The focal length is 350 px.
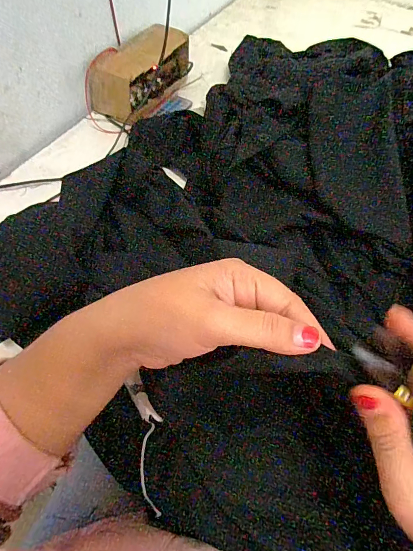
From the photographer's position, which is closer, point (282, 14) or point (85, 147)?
point (85, 147)

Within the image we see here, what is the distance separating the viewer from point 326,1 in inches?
34.67

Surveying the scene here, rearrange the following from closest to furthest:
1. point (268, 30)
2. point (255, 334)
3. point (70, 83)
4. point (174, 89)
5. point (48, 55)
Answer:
point (255, 334) < point (48, 55) < point (70, 83) < point (174, 89) < point (268, 30)

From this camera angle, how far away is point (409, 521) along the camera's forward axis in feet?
0.567

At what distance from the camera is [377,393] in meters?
0.176

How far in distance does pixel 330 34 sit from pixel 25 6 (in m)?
0.669

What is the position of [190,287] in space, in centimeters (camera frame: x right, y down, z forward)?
(-0.9, 0.6, 18.9)

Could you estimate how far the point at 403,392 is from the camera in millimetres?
187

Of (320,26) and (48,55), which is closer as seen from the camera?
(48,55)

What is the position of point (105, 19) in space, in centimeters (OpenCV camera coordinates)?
(-15.2, -38.7, 52.3)

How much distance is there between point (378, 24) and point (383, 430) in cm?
97.7

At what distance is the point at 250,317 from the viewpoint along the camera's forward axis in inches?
7.04

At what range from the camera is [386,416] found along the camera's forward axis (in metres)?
0.174

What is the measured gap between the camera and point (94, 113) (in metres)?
0.559

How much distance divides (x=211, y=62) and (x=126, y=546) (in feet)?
2.443

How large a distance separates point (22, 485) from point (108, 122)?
490 mm

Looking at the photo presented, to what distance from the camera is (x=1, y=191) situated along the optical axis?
460mm

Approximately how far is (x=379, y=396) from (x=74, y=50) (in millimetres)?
572

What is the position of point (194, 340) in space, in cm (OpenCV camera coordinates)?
(-0.6, 3.3, 17.9)

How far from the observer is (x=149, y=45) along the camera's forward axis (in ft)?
1.841

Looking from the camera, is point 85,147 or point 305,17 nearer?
point 85,147

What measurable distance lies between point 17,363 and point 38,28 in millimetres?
428

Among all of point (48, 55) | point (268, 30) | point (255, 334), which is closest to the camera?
point (255, 334)
